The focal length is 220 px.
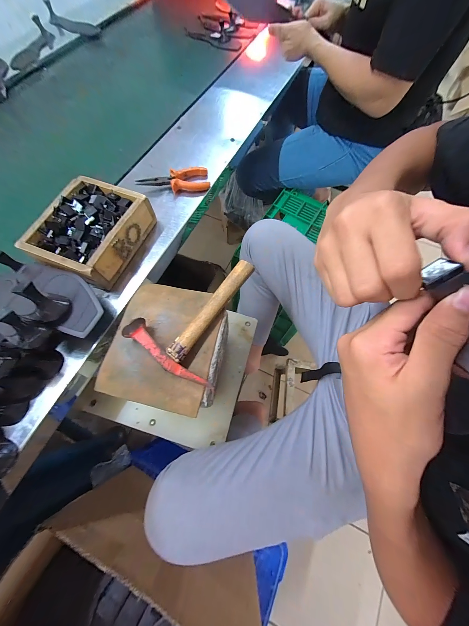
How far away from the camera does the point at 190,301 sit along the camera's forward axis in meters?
0.352

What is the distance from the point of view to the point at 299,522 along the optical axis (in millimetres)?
312

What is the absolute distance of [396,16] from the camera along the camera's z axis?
0.419 m

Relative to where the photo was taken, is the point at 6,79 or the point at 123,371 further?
the point at 6,79

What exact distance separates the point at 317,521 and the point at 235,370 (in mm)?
257

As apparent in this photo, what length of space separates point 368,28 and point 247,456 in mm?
890

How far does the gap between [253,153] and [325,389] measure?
0.776 meters

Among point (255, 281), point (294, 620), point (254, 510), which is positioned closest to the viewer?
point (254, 510)

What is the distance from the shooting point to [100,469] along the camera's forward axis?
632mm

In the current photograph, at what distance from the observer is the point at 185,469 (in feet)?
1.109

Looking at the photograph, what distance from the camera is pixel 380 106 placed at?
1.721 ft

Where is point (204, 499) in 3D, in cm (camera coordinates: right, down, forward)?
(-4.2, 25.7, 30.1)

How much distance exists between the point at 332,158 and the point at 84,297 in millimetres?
781

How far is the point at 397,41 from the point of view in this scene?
0.448 metres

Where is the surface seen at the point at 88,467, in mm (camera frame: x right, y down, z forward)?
(-465, 492, 696)

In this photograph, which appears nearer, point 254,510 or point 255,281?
point 254,510

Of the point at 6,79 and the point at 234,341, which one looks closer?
the point at 234,341

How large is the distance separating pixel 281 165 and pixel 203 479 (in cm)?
85.1

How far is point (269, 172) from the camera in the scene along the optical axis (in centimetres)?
76.5

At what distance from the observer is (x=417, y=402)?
128 millimetres

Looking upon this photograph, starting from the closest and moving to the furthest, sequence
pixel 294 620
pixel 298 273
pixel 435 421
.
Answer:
pixel 435 421 < pixel 298 273 < pixel 294 620

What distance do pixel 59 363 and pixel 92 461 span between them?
58.2 centimetres

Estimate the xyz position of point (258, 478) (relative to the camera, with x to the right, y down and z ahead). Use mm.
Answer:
(36, 246, 325)
